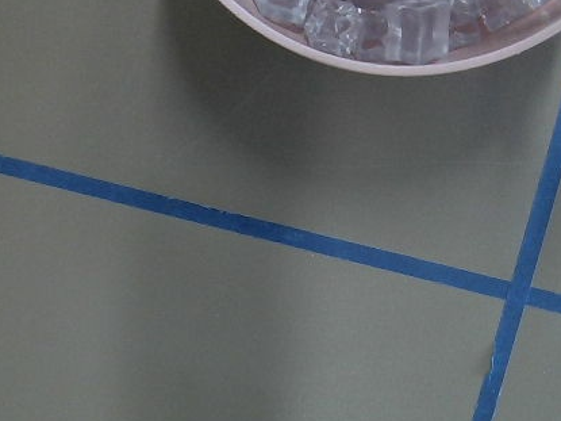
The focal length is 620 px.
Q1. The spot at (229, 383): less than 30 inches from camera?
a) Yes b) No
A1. a

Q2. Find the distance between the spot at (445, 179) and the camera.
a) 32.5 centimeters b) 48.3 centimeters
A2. a

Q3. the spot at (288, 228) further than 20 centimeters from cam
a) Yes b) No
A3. a

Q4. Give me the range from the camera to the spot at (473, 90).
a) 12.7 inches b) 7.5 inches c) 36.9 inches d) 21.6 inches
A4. a

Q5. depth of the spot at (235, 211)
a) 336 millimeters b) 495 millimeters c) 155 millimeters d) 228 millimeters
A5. a

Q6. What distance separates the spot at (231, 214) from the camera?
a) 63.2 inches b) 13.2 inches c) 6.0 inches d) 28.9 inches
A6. b

